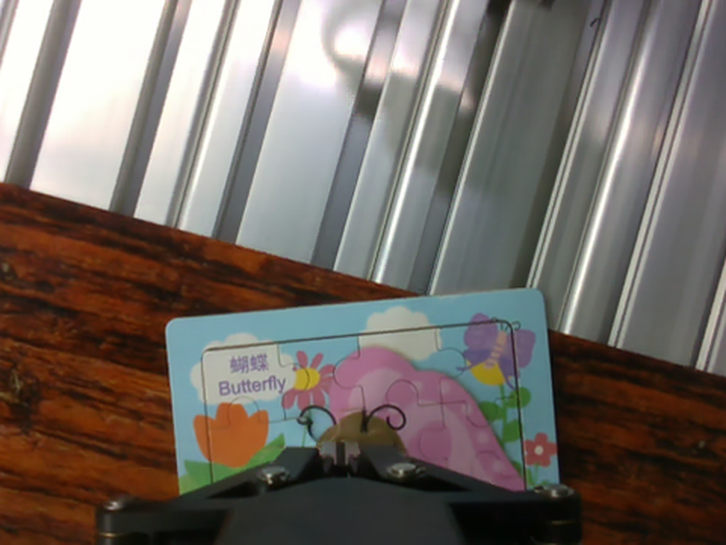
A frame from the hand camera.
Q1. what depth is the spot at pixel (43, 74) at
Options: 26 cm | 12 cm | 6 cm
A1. 26 cm

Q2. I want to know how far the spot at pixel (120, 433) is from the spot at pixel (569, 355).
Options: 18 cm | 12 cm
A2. 18 cm

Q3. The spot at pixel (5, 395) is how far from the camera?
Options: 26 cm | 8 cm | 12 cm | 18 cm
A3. 26 cm

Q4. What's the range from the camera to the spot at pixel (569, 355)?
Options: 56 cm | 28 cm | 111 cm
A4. 28 cm

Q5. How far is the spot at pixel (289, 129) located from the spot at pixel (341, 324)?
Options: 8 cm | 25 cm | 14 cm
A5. 8 cm

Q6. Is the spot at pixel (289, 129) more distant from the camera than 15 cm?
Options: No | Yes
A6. Yes

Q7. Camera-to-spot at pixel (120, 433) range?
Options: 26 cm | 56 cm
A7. 26 cm

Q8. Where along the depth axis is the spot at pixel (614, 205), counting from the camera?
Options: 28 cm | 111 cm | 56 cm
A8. 28 cm

